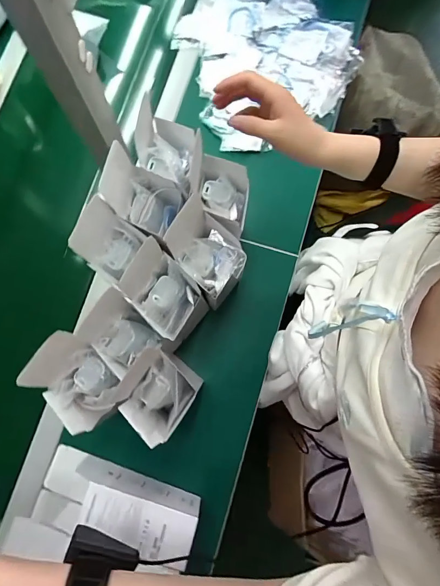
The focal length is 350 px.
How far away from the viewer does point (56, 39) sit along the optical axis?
0.299m

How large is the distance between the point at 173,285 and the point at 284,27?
1.922ft

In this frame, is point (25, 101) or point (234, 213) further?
point (25, 101)

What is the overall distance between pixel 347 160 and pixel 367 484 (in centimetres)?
32.0

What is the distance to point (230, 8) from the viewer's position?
0.698 m

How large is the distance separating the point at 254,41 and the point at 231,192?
0.416m

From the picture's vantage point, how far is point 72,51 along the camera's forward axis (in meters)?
0.320

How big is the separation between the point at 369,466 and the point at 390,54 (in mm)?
1344

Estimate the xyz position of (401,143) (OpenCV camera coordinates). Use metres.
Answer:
(0.196, -0.162, 0.389)

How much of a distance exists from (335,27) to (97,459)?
88.9 centimetres

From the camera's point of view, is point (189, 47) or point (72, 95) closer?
point (72, 95)

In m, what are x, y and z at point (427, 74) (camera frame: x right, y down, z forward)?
(0.664, -0.703, 1.159)

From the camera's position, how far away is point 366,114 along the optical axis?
41.89 inches

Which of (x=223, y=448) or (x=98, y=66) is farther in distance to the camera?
(x=98, y=66)

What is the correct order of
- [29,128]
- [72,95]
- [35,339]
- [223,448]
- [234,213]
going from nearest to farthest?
1. [72,95]
2. [234,213]
3. [223,448]
4. [35,339]
5. [29,128]

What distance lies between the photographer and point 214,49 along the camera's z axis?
69.1 cm

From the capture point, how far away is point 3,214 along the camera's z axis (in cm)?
78.8

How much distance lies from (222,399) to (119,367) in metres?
0.251

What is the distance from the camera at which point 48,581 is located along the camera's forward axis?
27.8cm

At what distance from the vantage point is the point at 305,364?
17.42 inches

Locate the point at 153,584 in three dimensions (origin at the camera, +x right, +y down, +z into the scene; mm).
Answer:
(-59, 254, 298)

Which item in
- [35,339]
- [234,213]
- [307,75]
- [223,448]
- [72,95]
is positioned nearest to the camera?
[72,95]

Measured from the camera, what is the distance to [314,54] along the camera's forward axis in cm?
66.0
